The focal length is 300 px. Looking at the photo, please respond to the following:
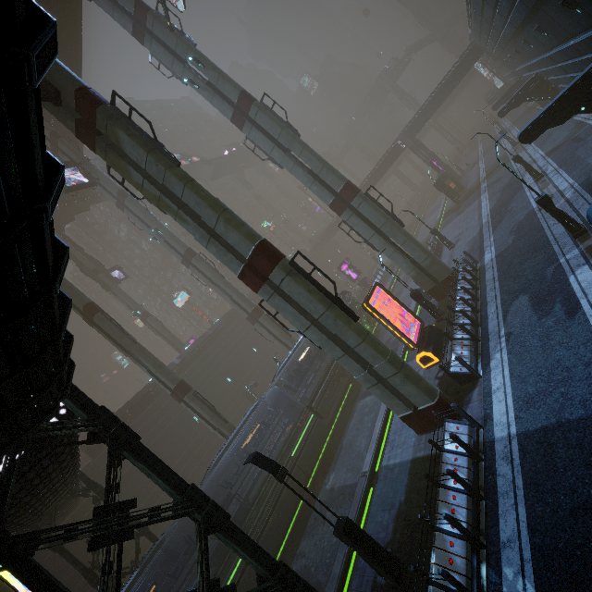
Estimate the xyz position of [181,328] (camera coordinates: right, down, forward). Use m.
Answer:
(-29.43, 8.46, 76.25)

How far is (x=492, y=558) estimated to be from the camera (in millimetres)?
7230

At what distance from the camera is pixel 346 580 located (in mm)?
11414

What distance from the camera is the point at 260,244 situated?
441 inches

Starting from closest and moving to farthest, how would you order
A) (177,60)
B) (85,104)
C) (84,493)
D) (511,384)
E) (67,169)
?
(511,384) < (85,104) < (84,493) < (177,60) < (67,169)

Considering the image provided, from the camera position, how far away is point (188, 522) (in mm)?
28250

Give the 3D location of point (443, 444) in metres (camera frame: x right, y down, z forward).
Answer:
(4.83, 4.86, 9.70)

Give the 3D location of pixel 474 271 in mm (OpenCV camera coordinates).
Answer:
(11508, -1576, 19031)

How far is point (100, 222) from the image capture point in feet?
224

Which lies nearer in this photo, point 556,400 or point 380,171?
point 556,400

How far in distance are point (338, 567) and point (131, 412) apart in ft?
90.7

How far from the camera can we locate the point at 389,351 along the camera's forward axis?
1145 centimetres

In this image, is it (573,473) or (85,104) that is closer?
(573,473)

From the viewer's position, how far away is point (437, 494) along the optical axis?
884cm

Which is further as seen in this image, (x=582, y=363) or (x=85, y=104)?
(x=85, y=104)

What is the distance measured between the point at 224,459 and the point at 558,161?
40.2 m

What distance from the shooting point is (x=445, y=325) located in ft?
57.6

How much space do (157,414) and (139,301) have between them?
2174 inches

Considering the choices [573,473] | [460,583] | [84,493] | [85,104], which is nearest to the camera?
[460,583]

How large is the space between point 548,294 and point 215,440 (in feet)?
108

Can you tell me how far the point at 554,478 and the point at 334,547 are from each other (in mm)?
10502

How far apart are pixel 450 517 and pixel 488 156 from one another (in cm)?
4983

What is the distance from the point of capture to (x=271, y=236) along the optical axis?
7919 centimetres
